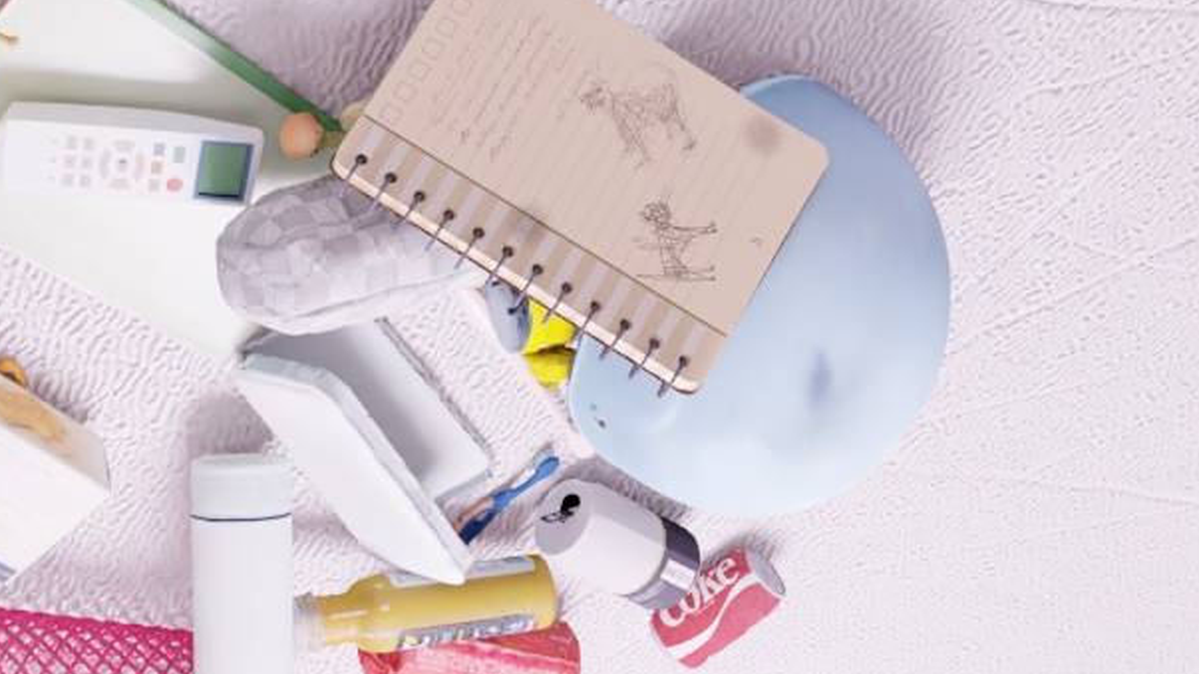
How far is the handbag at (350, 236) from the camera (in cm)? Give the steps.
Edges: (340, 141), (482, 280)
Real size ~ 10.9 cm
Size in pixels = sqrt((482 - 340)**2 + (280 - 141)**2) = 199 px
Focal length ~ 1820 px
Distance = focal length * real size / size in pixels = 1820 * 10.9 / 199 = 99.7 cm
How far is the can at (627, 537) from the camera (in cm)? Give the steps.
Edges: (541, 509), (694, 583)
Real size ~ 11.9 cm
Size in pixels = sqrt((694 - 541)**2 + (583 - 509)**2) = 170 px
Distance = focal length * real size / size in pixels = 1820 * 11.9 / 170 = 127.4 cm
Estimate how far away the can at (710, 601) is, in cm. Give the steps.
Edges: (662, 648), (772, 564)
Real size ~ 10.3 cm
Size in pixels = sqrt((772 - 662)**2 + (648 - 564)**2) = 138 px
Distance = focal length * real size / size in pixels = 1820 * 10.3 / 138 = 135.8 cm
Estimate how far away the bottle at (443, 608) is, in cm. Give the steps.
Edges: (295, 627), (556, 587)
Real size ~ 18.1 cm
Size in pixels = sqrt((556 - 295)**2 + (627 - 587)**2) = 264 px
Distance = focal length * real size / size in pixels = 1820 * 18.1 / 264 = 124.8 cm
